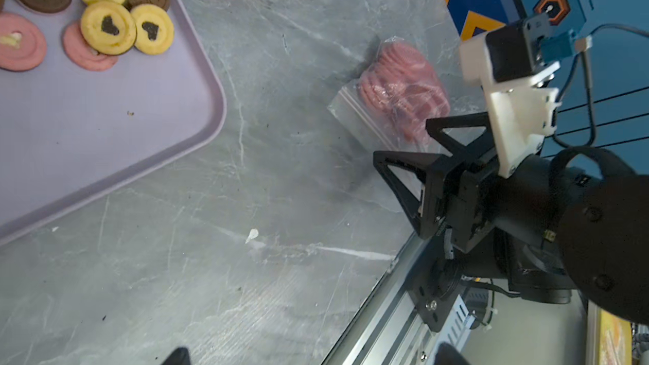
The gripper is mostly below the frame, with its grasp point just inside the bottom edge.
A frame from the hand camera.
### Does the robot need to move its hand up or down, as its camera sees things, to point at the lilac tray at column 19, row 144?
up

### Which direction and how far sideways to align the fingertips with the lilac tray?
17 cm to the left

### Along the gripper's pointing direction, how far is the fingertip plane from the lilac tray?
12 cm

